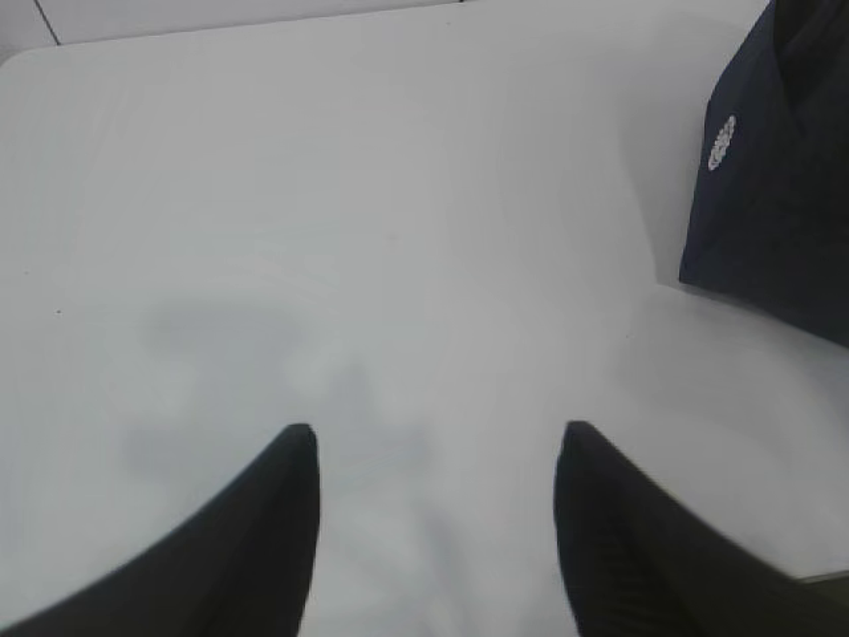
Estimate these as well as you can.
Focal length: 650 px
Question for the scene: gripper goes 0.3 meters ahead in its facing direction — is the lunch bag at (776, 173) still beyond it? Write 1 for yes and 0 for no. 0
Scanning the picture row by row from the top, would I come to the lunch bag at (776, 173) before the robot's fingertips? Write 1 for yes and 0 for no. 1
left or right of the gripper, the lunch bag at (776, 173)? right
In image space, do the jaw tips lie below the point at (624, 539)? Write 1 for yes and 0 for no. 0
